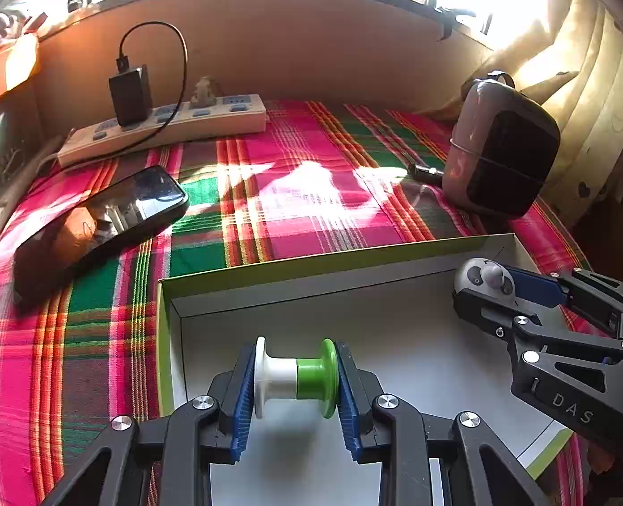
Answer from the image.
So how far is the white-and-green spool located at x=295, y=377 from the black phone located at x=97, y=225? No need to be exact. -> ~0.18m
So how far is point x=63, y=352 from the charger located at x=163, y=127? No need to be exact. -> ~0.23m
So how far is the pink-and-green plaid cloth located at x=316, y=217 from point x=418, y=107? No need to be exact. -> ~0.40m
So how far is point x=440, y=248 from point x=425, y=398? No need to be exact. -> ~0.09m
